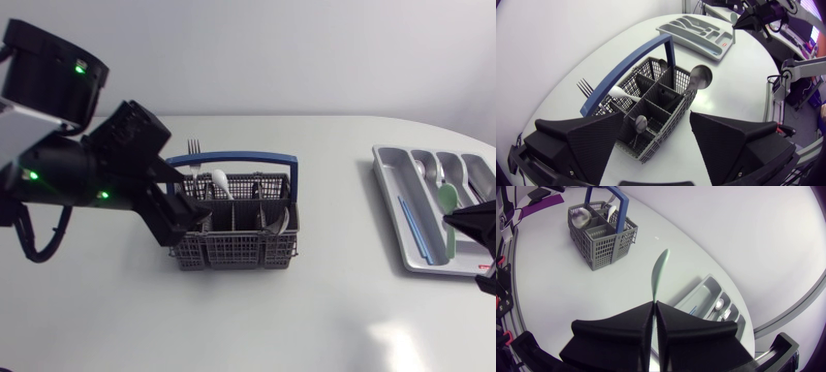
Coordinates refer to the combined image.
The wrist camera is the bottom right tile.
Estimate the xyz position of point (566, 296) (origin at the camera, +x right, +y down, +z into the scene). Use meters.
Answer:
(-0.230, 0.061, 0.231)

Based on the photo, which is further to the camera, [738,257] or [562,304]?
[738,257]

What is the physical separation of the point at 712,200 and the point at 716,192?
5.7 centimetres

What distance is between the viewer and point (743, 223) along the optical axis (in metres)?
0.472

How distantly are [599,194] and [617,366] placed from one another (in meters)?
1.007

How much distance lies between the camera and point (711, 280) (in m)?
0.437

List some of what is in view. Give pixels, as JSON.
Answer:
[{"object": "green spoon", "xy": [658, 274]}]

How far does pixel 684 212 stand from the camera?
2.195 ft

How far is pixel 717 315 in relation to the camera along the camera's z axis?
38.6 centimetres

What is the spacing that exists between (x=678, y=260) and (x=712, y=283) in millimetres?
179

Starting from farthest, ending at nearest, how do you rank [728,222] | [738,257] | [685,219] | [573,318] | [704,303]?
1. [685,219]
2. [738,257]
3. [728,222]
4. [704,303]
5. [573,318]

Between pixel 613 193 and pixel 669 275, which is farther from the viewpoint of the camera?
pixel 669 275

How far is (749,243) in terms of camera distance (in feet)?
1.629

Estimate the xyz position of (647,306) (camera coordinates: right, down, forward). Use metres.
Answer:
(-0.006, 0.025, 0.083)

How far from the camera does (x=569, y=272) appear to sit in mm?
271

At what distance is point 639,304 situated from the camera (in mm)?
311

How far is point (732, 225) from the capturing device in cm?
52.3

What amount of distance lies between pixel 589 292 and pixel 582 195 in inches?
30.40
